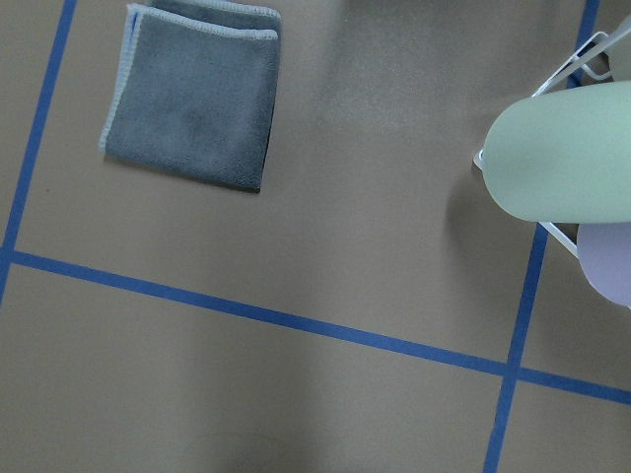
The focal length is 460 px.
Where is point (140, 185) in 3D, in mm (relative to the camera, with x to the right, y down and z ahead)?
(-136, -38, 352)

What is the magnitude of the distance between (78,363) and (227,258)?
140 millimetres

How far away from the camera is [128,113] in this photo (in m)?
0.34

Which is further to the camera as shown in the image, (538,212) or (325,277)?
(325,277)

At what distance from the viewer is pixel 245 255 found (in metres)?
0.35

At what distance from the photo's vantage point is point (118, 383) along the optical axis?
0.35 meters

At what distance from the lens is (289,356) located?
34.3 centimetres

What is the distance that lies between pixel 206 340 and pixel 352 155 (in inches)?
7.05

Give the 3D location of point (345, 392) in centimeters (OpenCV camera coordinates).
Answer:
(2.1, 11.8, 34.0)

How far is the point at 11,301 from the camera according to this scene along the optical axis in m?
0.35

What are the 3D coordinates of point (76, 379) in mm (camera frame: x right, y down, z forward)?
(-185, 111, 349)

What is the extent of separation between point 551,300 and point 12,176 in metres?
0.42

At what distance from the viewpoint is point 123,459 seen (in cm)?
34.6

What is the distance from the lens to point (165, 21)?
0.34 meters

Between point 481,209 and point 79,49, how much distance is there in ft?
1.10

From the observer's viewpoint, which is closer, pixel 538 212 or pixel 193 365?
pixel 538 212

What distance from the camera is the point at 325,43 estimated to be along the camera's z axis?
350 millimetres

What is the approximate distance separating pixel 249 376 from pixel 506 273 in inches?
8.13

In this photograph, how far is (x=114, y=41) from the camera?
1.171 feet

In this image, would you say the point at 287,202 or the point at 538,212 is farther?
the point at 287,202

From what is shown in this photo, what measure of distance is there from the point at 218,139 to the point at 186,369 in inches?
6.89
